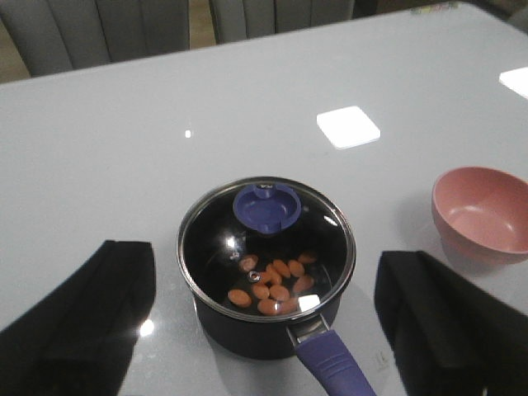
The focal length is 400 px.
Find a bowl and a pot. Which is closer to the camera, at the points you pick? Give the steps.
Bowl: pixel (479, 202), depth ≈ 51.5 cm
Pot: pixel (283, 299), depth ≈ 42.5 cm
Comparison: 42.5 < 51.5
Closer to the camera: pot
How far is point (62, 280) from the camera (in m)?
0.459
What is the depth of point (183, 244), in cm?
38.8
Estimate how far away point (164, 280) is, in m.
0.457
